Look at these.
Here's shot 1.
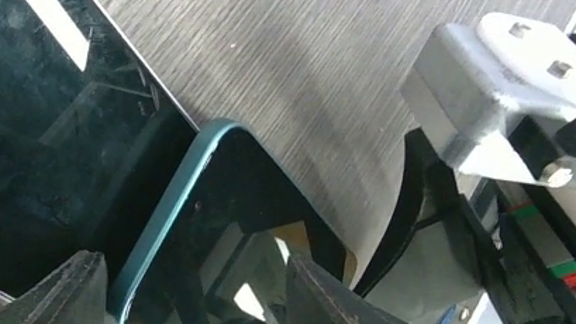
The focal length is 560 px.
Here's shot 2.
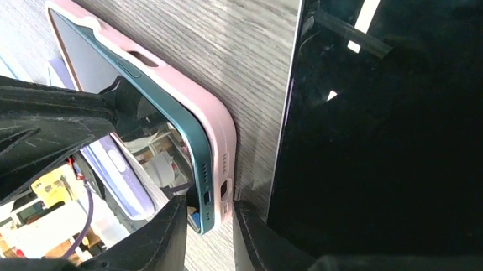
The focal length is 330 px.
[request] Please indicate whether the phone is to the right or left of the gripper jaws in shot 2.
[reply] left
